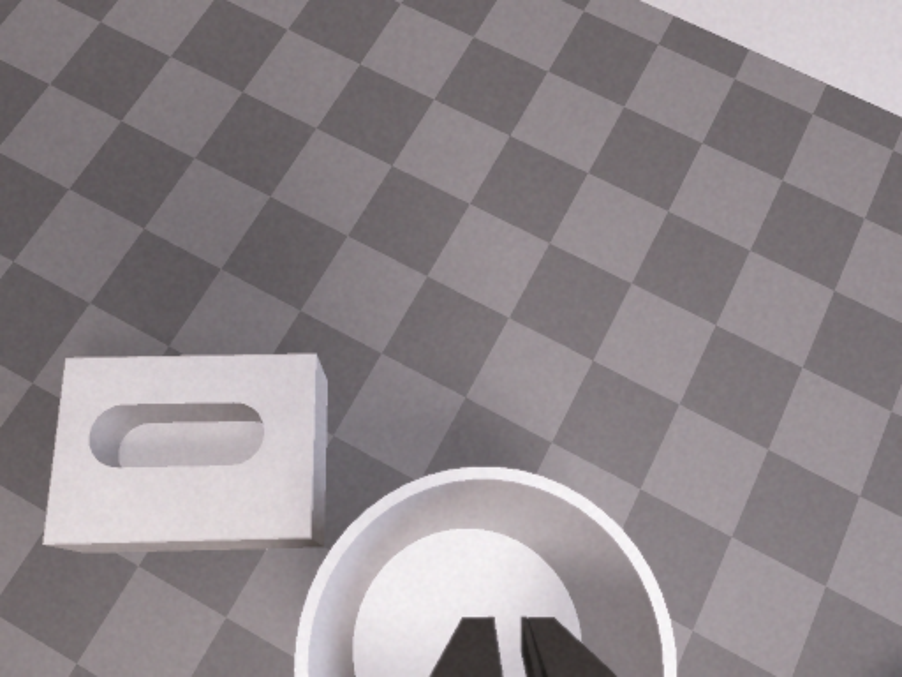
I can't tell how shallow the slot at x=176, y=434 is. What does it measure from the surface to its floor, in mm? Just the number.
26
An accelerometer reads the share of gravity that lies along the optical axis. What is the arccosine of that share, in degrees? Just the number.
18
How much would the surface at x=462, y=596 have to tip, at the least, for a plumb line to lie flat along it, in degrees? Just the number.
90
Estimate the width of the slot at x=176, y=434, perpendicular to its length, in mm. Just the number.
20
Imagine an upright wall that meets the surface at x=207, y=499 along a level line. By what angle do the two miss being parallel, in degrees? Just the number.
90
